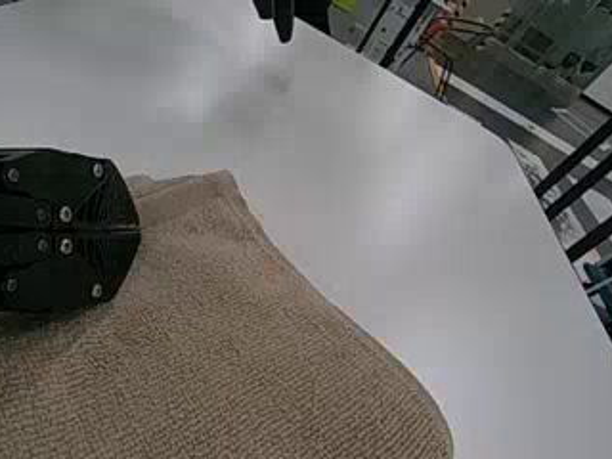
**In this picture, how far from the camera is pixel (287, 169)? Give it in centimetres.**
34 cm

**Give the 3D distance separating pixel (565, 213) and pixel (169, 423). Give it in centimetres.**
378 cm

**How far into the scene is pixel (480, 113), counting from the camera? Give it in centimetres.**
445 cm

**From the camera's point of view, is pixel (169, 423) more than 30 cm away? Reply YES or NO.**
NO

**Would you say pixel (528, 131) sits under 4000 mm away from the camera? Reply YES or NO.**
NO

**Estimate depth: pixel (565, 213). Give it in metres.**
3.33 m

